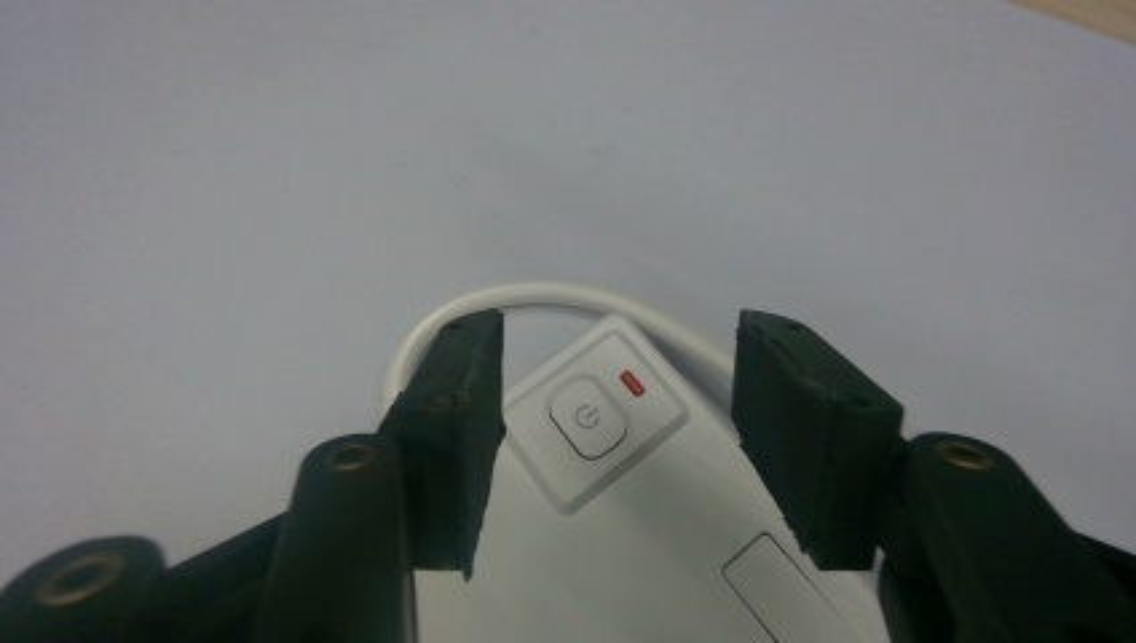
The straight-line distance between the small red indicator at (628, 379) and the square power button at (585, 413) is 0.013 m.
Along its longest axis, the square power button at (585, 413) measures 0.019 m.
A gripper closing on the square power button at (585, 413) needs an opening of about 0.012 m.
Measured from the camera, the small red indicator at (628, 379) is 0.139 m away.
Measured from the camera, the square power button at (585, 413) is 0.136 m away.
